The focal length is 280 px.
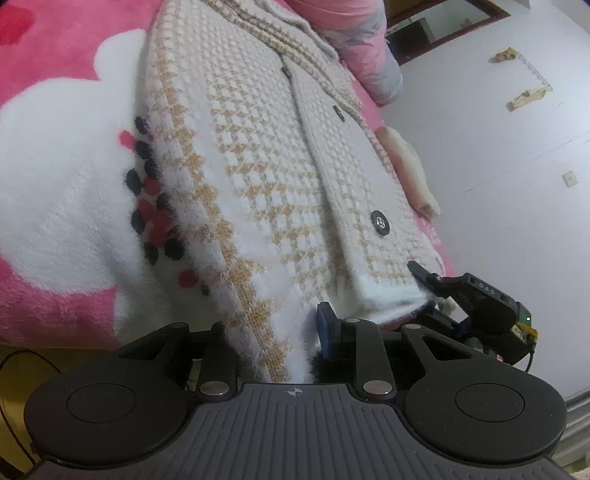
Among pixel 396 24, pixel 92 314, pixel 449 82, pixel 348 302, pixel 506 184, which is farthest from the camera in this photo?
pixel 396 24

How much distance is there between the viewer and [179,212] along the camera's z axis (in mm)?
95

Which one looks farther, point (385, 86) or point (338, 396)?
point (385, 86)

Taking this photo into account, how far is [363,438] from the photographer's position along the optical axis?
4.5cm

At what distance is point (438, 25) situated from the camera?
170.2cm

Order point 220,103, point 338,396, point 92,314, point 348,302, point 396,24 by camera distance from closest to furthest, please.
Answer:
1. point 338,396
2. point 92,314
3. point 220,103
4. point 348,302
5. point 396,24

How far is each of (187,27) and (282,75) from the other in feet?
0.443

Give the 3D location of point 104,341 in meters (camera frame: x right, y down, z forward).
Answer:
(-0.083, 0.043, 0.093)

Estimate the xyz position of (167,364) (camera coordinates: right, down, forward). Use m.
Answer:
(-0.037, 0.035, 0.067)

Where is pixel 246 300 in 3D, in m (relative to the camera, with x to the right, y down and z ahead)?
(-0.017, 0.019, 0.089)

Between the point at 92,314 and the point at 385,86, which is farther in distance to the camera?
the point at 385,86

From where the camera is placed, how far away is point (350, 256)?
0.184 m

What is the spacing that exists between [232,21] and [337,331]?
330 mm

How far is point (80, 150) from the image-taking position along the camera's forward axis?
0.253 feet

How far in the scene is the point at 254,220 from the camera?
0.436ft

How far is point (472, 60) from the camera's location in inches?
54.48

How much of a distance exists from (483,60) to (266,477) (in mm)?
2325

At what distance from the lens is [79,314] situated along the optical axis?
8.2 centimetres

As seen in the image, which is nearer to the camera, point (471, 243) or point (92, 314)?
point (92, 314)

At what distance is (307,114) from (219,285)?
20.1cm

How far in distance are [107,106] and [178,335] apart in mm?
101

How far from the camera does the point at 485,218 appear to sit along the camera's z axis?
4.246 feet
